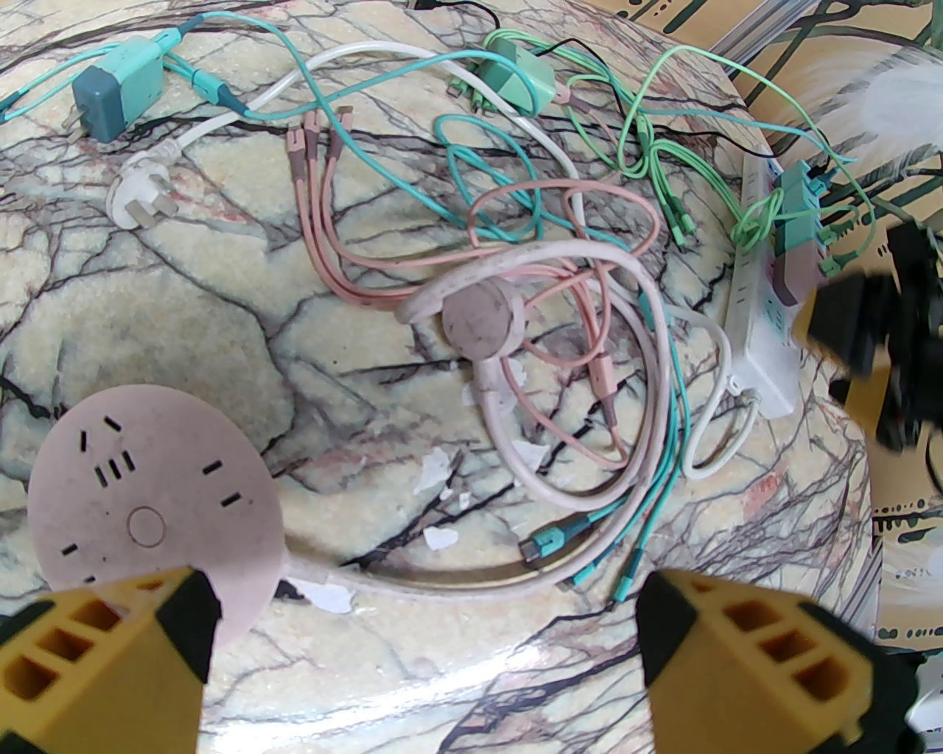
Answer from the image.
### Which is safer from a crop that removes the bottom part of the photo, the white plug @ x=137, y=202 or the green adapter @ x=520, y=73?
the green adapter

### From the wrist camera's view, on which side of the gripper, right or left, could another object sit without sharing the strip @ x=759, y=331's side?
left

### Which direction word would guide someone correctly about where the loose teal charger @ x=118, y=92 is relative to the green adapter @ x=520, y=73, left or right?
left

### With a left-right mirroring error, which side of the gripper would the loose teal charger @ x=118, y=92 show up on in the camera image, left or right?
right

### Should a gripper that must stay clear of the white plug @ x=137, y=202 avoid moving left from the green adapter @ x=520, y=73, as seen by the camera?
yes

### If the white plug @ x=137, y=202 were shoved to the left across the picture, would it head toward the edge or the middle?
the edge

